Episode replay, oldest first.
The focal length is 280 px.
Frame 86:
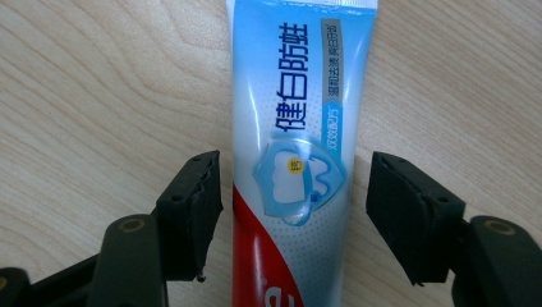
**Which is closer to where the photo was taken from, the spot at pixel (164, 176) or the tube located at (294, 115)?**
tube located at (294, 115)

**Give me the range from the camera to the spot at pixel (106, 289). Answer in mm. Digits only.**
46

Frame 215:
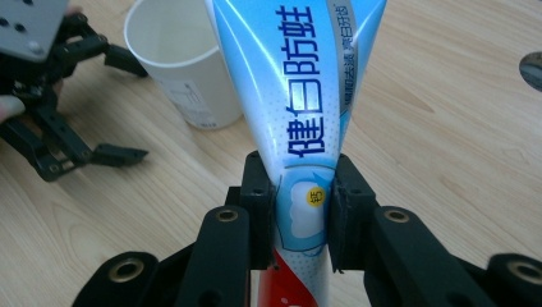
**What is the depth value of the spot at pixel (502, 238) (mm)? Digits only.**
212

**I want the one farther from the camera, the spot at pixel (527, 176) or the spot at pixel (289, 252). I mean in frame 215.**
spot at pixel (527, 176)

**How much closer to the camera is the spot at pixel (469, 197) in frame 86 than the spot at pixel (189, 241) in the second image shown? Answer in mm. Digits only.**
106

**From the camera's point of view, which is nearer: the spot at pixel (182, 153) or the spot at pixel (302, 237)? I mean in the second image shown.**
spot at pixel (302, 237)

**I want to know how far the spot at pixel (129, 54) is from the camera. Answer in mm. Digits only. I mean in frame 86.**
116

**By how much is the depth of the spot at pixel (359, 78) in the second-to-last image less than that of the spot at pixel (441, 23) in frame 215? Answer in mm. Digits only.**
192

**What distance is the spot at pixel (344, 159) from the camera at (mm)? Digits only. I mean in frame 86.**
94

